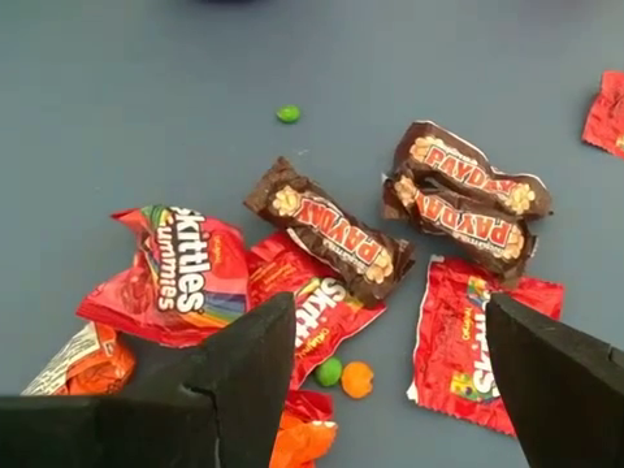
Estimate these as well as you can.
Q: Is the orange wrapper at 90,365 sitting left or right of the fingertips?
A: Left.
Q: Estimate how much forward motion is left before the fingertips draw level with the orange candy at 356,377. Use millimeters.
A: Approximately 68 millimeters.
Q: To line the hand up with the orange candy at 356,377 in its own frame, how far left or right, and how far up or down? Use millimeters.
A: Left 10 millimeters / down 77 millimeters.
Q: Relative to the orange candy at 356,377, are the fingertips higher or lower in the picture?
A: Higher.
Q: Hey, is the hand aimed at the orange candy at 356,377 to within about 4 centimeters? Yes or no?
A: No.
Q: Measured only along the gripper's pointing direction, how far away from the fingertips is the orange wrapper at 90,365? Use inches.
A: Approximately 1.9 inches.
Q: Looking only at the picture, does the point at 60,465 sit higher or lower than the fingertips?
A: Lower.
